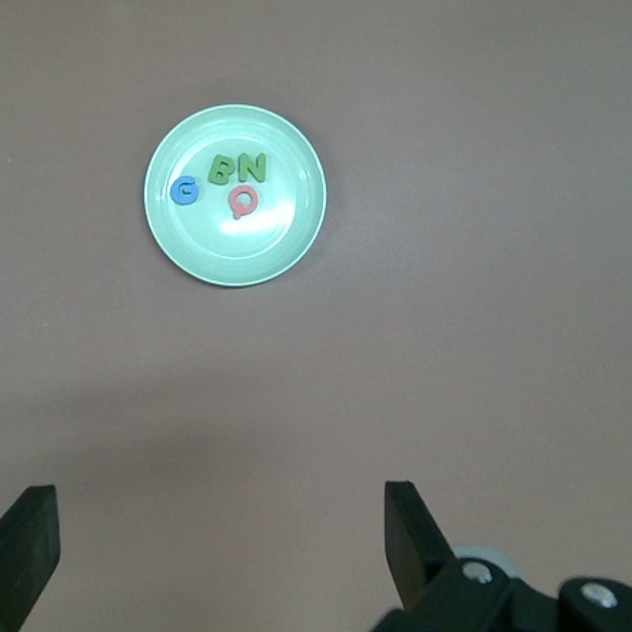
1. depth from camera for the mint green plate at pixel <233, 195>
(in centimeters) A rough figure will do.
around 62 cm
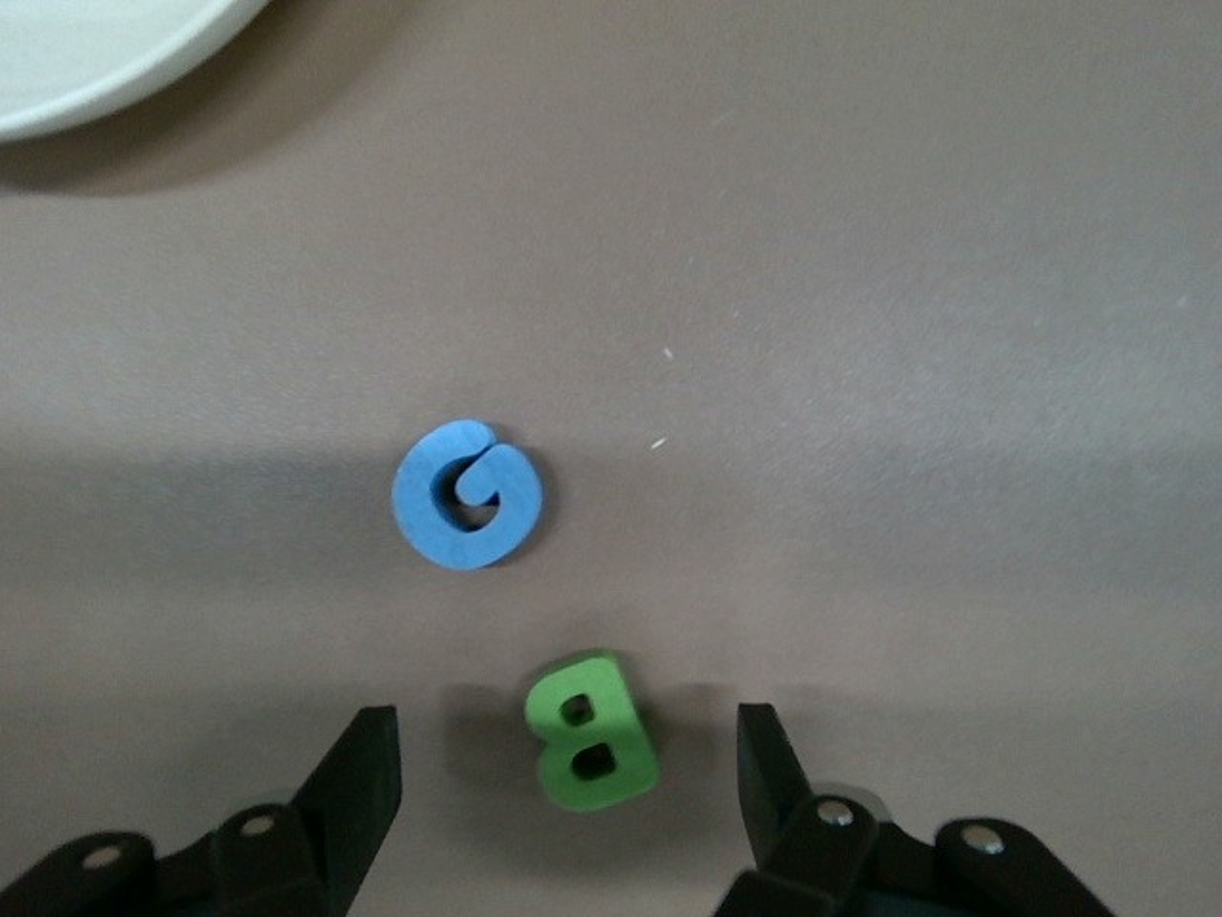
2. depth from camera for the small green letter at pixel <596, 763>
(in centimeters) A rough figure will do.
around 17 cm
